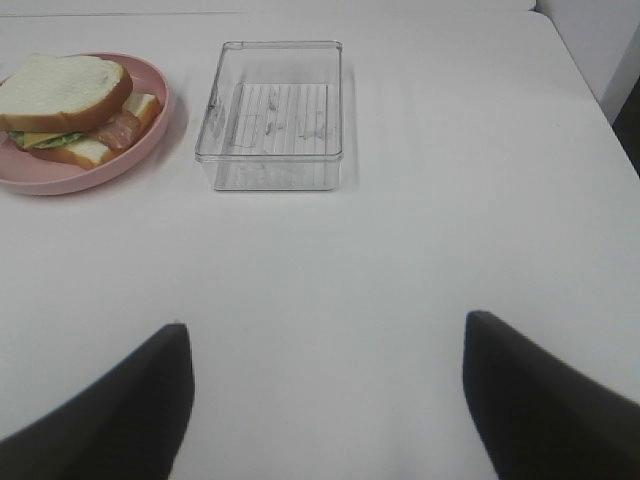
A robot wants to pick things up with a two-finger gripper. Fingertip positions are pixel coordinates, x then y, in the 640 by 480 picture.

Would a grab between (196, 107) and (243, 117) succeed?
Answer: Yes

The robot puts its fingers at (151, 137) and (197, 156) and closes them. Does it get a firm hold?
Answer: No

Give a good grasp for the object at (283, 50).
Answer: [[199, 109], [236, 132]]

